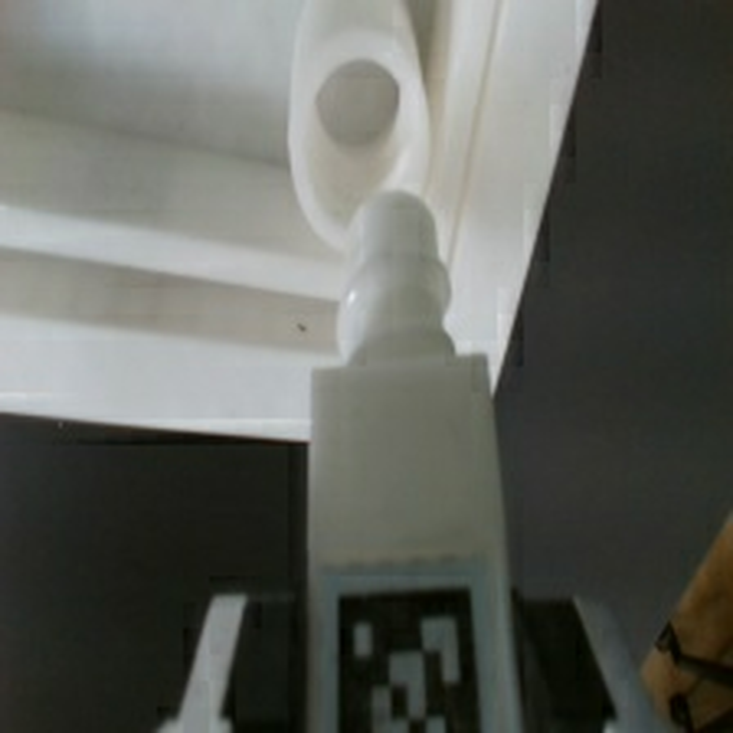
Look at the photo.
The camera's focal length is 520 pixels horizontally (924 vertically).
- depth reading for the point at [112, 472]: 19.4 centimeters
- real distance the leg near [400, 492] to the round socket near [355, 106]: 8.2 centimeters
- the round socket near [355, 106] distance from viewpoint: 14.1 centimeters
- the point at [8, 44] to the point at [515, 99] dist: 12.6 centimeters
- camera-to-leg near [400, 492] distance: 7.7 centimeters
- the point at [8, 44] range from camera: 13.0 centimeters
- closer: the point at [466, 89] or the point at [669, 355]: the point at [466, 89]
